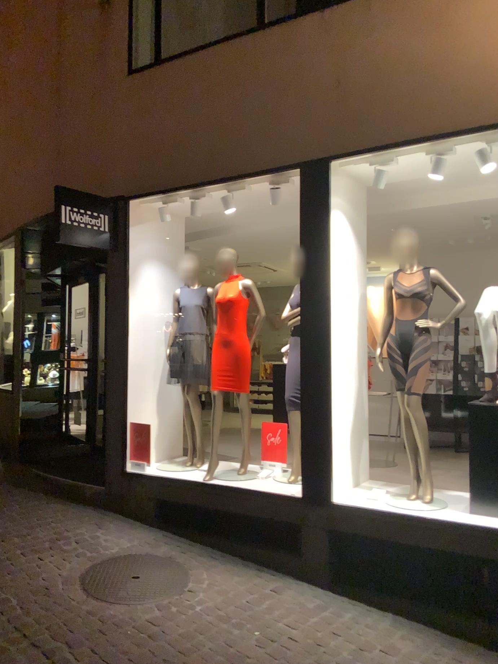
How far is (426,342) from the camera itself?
3.97 m

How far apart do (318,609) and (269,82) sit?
3648 millimetres

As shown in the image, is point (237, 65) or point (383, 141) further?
point (237, 65)

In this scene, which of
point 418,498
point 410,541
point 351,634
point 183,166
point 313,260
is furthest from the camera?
point 183,166

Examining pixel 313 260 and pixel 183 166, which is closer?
pixel 313 260

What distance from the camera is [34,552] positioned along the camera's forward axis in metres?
3.98

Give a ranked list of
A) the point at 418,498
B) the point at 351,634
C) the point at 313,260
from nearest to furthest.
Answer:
the point at 351,634
the point at 418,498
the point at 313,260

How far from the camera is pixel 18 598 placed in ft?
11.1

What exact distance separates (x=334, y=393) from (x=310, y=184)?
1.53 metres

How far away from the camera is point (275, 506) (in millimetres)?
4159

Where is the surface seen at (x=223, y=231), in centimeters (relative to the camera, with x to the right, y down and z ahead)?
(-22, -87, 494)

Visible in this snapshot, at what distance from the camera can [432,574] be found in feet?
11.7

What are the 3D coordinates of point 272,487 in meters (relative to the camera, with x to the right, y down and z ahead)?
(0.17, 1.14, 4.23)

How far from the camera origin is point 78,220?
4873 mm

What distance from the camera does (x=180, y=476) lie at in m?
4.61

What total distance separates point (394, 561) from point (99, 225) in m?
3.45

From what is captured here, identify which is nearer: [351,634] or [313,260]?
[351,634]

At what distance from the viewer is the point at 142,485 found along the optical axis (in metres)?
4.81

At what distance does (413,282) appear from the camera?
4014 mm

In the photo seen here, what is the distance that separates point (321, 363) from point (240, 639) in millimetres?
1833

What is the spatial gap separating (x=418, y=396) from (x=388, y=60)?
226 centimetres

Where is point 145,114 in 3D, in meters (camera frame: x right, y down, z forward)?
(-0.88, -1.86, 4.87)

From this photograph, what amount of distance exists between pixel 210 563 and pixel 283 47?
3.77 metres
